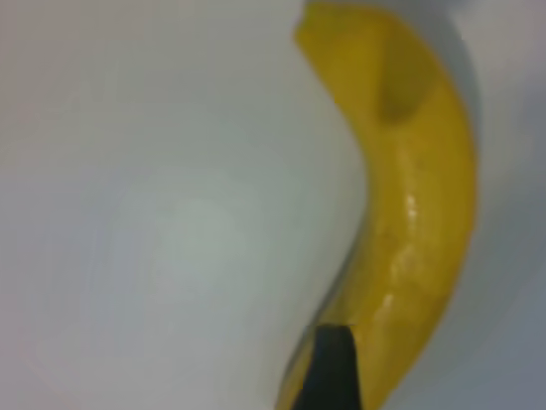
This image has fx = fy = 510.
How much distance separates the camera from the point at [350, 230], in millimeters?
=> 206 millimeters.
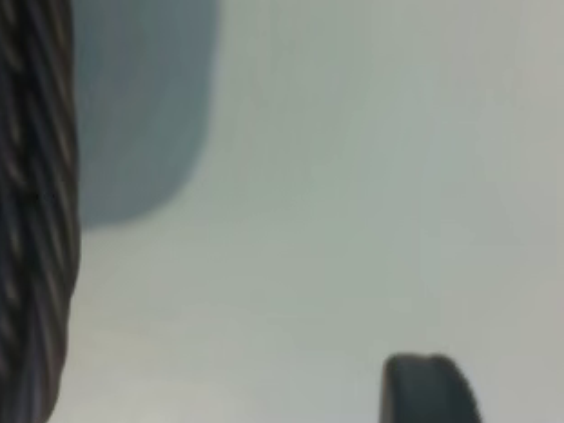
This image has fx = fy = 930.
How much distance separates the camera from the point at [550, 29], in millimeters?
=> 274 millimeters.
